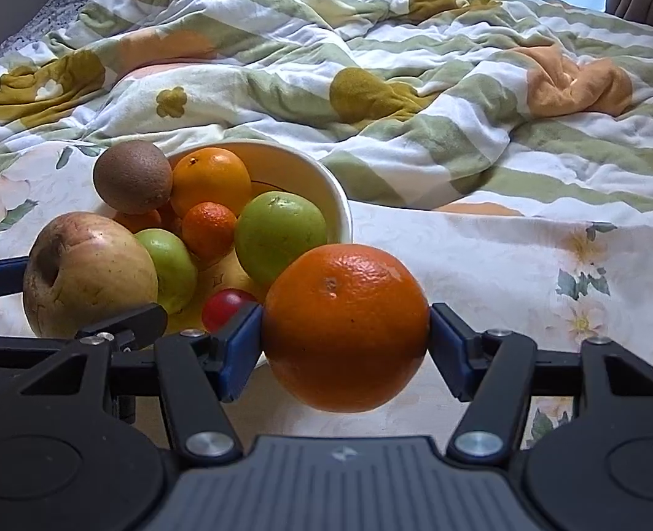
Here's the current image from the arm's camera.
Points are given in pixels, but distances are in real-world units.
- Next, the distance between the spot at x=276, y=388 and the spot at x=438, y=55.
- Roughly 0.733 m
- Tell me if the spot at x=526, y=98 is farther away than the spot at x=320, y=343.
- Yes
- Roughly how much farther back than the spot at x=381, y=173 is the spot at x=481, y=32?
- Roughly 0.268 m
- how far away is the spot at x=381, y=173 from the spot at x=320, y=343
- Roughly 0.415 m
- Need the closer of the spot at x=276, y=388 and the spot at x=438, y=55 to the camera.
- The spot at x=276, y=388
